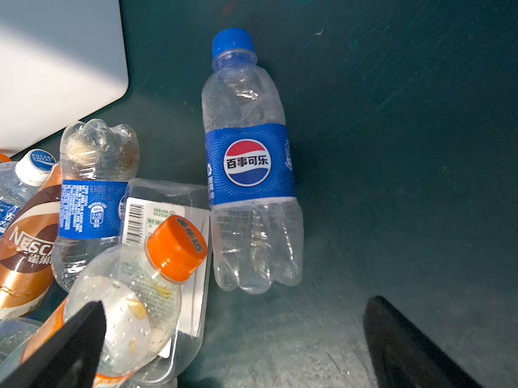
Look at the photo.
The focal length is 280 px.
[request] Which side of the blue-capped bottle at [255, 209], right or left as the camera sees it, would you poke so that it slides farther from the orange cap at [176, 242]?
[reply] Left.
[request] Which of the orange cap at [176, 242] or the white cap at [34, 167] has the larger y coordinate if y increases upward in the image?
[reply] The white cap.
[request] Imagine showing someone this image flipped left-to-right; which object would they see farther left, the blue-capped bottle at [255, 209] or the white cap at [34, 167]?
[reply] The blue-capped bottle.
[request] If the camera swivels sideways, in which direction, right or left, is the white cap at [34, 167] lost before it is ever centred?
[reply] Right.
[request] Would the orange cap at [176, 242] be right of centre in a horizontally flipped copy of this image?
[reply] Yes.
